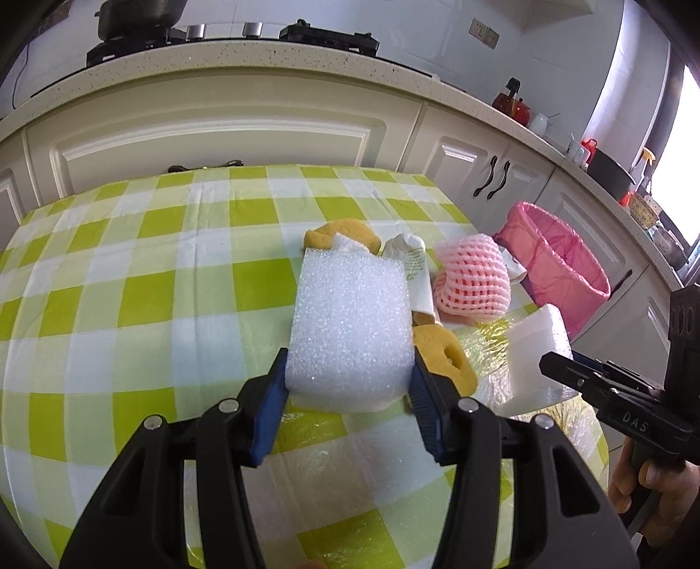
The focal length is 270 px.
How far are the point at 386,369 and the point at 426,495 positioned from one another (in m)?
0.128

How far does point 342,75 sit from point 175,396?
44.5 cm

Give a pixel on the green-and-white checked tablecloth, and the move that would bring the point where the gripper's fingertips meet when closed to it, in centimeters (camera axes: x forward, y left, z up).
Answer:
(131, 271), offset (7.0, 21.1, 5.1)

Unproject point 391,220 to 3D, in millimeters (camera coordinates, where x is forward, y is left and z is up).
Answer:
(354, -58, 91)

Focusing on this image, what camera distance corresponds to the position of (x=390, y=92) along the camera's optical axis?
14.32 inches

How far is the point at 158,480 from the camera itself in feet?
0.135

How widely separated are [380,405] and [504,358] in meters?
0.197

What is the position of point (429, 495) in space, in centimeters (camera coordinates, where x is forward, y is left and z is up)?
(14.5, -5.8, -14.8)

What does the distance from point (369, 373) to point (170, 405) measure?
0.145 meters

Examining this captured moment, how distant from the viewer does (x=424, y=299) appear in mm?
213

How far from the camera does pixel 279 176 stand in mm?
367

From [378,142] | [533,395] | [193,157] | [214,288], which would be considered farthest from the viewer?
[378,142]

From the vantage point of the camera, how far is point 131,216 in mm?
246

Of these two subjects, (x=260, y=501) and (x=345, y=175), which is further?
(x=345, y=175)

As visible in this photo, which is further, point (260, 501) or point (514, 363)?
point (514, 363)

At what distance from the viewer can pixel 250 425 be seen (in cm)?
7.0

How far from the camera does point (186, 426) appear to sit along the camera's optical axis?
68mm

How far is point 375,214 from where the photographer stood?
1.160ft
